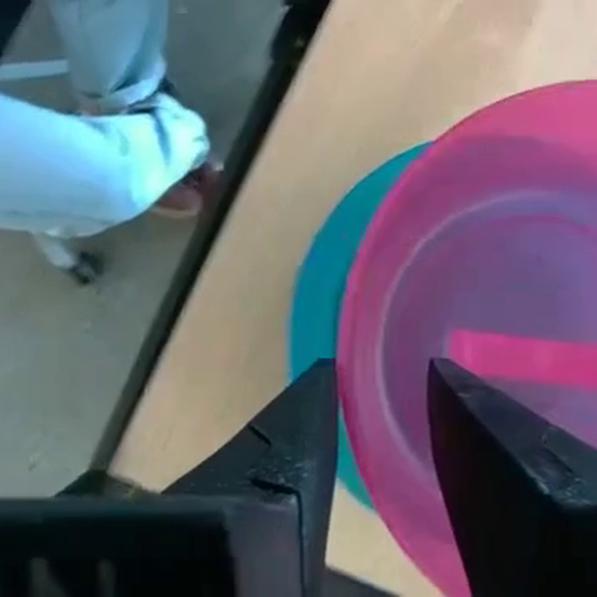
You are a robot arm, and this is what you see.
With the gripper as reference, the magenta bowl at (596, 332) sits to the right.
